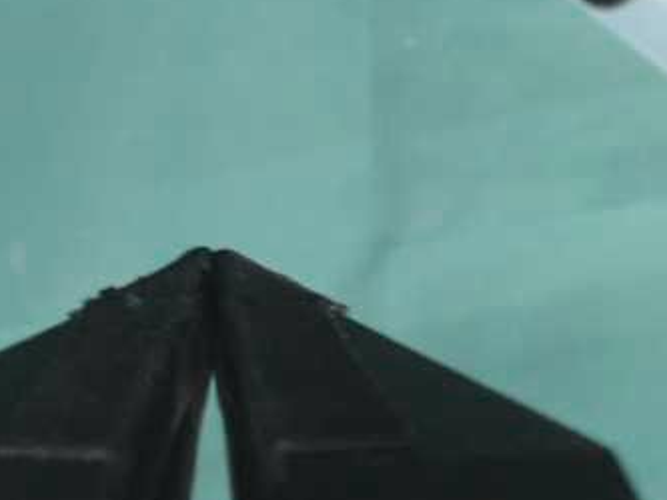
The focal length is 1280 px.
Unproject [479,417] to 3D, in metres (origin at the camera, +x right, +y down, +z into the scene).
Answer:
(0.011, 0.013, 0.102)

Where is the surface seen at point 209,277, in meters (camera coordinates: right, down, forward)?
(-0.015, 0.003, 0.153)

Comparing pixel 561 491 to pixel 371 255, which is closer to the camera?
pixel 561 491

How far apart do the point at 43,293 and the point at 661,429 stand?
0.272m

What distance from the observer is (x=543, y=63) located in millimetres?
460

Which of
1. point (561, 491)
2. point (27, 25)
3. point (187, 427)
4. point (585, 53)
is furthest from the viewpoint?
point (585, 53)

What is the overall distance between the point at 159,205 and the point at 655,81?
0.611 ft

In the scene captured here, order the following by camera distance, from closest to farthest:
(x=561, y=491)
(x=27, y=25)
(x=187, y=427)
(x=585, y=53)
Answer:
(x=561, y=491)
(x=187, y=427)
(x=27, y=25)
(x=585, y=53)

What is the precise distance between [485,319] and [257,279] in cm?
36.7

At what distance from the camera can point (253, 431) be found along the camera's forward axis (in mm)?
108

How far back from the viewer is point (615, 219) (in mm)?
501

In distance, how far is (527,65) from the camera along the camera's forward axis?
0.458 meters

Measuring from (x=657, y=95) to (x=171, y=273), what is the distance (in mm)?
361

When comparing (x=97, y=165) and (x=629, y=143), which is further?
(x=629, y=143)

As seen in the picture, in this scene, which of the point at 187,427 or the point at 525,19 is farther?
the point at 525,19

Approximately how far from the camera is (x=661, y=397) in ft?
1.806

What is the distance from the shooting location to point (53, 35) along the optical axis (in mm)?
404

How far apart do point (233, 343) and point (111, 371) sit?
0.72 inches

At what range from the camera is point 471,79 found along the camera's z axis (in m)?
0.454

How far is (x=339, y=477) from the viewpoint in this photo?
92mm

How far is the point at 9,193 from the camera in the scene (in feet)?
1.401

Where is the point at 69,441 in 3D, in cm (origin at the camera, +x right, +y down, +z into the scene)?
(-2.0, 1.5, 9.7)
